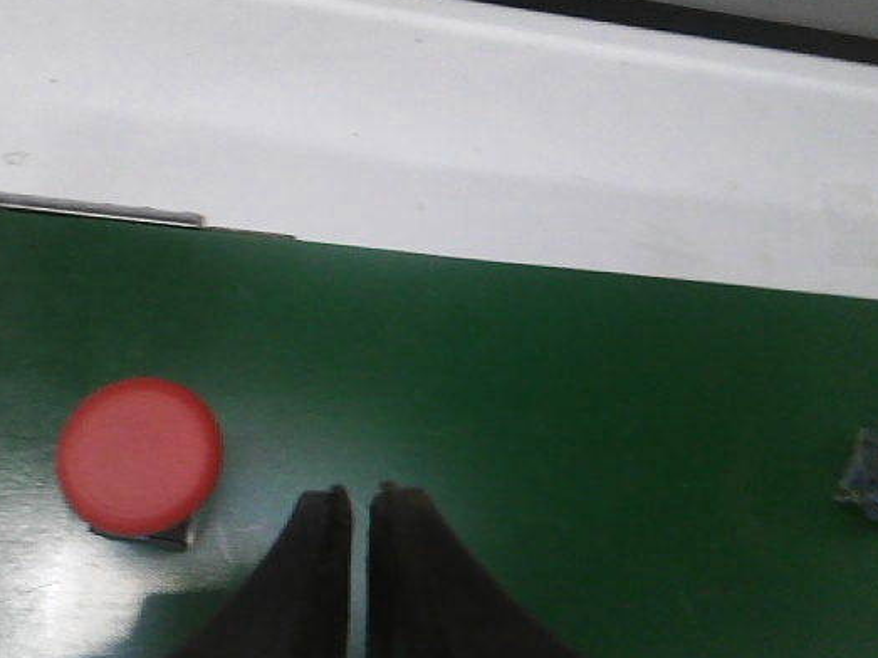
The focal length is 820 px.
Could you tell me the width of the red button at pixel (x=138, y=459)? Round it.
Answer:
approximately 4 cm
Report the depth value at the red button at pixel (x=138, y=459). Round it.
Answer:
approximately 21 cm
